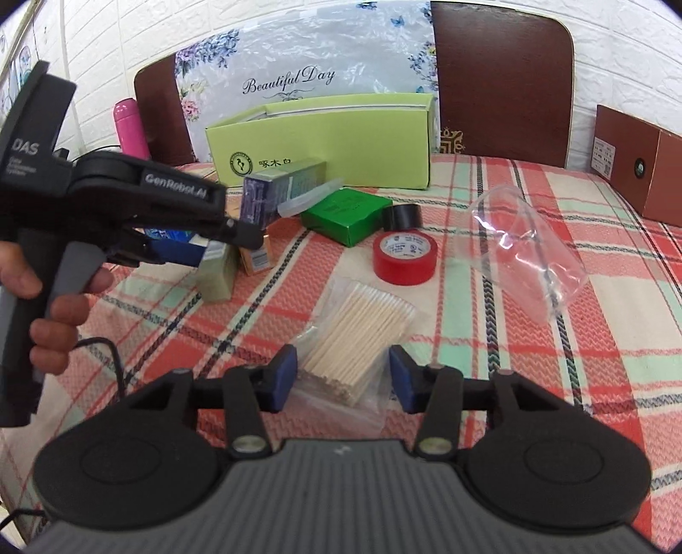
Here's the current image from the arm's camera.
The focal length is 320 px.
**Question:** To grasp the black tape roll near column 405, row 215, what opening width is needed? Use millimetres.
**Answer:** The black tape roll near column 405, row 215: about 21 mm.

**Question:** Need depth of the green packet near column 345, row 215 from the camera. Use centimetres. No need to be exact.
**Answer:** Roughly 26 cm from the viewpoint.

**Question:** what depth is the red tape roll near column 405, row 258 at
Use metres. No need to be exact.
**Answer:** 0.21 m, roughly.

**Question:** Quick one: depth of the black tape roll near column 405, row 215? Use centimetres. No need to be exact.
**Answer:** Roughly 24 cm.

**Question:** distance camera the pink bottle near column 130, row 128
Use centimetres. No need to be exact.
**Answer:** I'd say 52 cm.

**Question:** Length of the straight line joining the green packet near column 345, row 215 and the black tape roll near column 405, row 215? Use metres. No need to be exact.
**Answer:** Estimated: 0.05 m.

